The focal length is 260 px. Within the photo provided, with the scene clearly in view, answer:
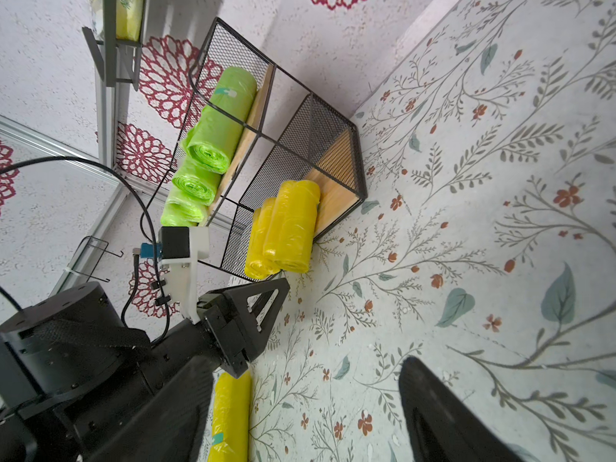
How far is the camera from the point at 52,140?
68.4cm

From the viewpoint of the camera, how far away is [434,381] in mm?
80

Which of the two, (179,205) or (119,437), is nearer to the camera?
(119,437)

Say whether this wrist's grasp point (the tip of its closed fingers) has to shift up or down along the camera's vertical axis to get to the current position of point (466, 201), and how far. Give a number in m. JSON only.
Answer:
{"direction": "up", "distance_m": 0.072}

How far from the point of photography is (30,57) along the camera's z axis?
505mm

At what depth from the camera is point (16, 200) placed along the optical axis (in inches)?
24.70

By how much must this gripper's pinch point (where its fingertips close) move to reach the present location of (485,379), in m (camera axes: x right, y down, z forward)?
(0.114, 0.039, 0.071)

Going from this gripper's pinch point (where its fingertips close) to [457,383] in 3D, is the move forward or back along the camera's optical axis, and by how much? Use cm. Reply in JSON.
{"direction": "forward", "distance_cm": 8.3}

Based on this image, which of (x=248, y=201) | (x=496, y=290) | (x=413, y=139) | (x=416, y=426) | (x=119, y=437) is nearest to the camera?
(x=119, y=437)

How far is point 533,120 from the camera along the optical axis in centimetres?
19.9

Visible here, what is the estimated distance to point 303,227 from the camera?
1.263ft

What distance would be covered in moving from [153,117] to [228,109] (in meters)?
0.406

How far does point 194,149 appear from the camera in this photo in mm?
308

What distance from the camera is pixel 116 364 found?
201 mm

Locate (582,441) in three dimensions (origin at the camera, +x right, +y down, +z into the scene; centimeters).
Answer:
(13.2, 9.4, 12.7)

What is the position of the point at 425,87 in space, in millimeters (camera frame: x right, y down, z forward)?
(147, -168, 324)

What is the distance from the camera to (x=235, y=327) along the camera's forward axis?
0.812ft

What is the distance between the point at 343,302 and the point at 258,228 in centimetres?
23.2

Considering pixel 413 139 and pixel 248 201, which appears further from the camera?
pixel 248 201

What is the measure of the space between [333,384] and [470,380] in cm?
14.2

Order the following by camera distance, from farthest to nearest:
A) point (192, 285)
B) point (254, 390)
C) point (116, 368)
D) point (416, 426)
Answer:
point (254, 390), point (192, 285), point (116, 368), point (416, 426)

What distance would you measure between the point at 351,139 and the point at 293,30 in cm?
19.8

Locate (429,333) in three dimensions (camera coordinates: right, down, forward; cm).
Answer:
(9.7, 7.6, 20.7)

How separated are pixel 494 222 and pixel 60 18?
0.714 meters

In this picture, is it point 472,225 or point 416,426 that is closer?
point 416,426

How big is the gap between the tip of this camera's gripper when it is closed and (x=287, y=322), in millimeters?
318

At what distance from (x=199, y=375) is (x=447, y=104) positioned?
1.054 ft
